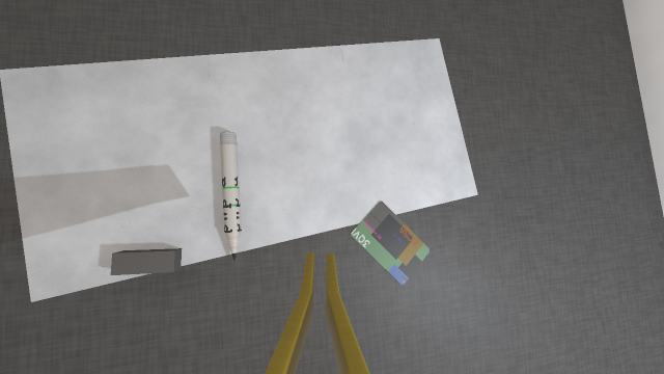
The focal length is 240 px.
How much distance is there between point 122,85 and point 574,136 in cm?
57.2

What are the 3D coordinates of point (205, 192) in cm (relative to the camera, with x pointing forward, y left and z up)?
(24.7, 12.8, -0.6)

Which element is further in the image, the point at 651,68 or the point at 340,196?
the point at 651,68

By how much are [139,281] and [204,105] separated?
182mm

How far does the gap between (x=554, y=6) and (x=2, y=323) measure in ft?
2.46

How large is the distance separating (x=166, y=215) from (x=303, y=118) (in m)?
0.17

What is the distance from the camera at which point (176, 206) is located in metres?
0.24

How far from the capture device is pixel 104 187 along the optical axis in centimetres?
23.0

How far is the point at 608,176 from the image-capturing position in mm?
358

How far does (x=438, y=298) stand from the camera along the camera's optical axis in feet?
0.94

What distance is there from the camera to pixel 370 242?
0.28 m

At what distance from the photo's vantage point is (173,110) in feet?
0.81

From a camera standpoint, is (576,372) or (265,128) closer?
(265,128)

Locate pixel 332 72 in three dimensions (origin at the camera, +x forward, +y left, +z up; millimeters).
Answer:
(287, -1, 136)

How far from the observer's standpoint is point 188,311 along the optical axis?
0.23 m

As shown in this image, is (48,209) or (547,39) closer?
(48,209)

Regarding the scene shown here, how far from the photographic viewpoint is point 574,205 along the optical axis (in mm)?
340
